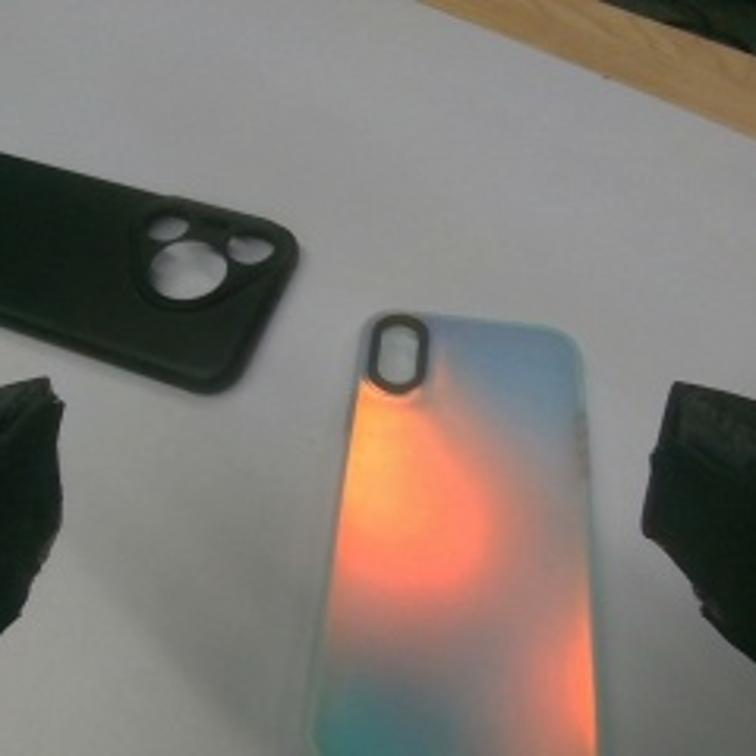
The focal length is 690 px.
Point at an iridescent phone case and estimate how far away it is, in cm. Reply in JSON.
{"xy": [464, 521], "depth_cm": 20.6}
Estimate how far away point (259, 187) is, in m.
0.29
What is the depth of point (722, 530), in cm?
7.5
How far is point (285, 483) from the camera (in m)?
0.21
